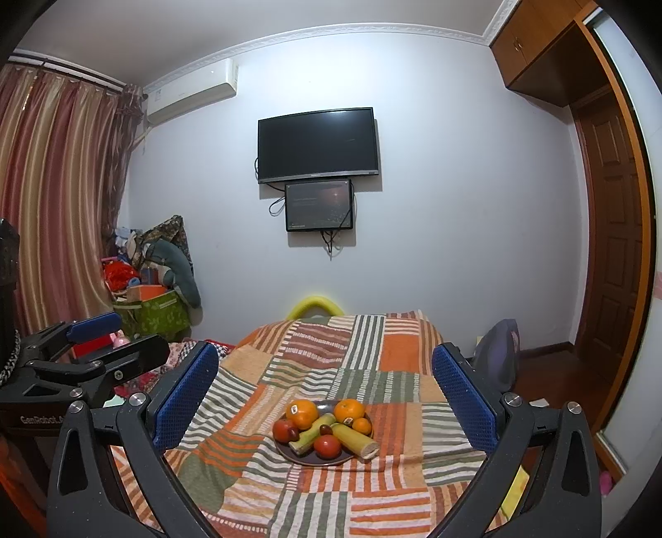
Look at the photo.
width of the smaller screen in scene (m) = 0.41
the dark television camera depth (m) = 1.39
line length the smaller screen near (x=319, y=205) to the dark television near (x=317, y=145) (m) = 0.37
